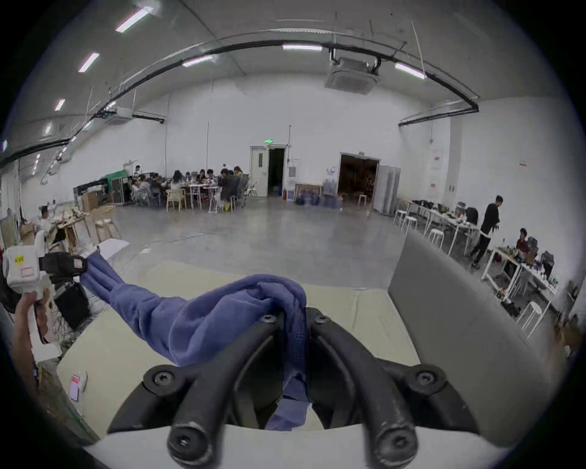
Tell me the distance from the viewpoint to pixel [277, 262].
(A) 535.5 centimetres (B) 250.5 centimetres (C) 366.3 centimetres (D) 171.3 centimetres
B
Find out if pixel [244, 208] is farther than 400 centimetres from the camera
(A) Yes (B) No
A
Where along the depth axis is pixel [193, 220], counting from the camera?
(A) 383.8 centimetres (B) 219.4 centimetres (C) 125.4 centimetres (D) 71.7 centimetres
A
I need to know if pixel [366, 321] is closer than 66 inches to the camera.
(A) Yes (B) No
A
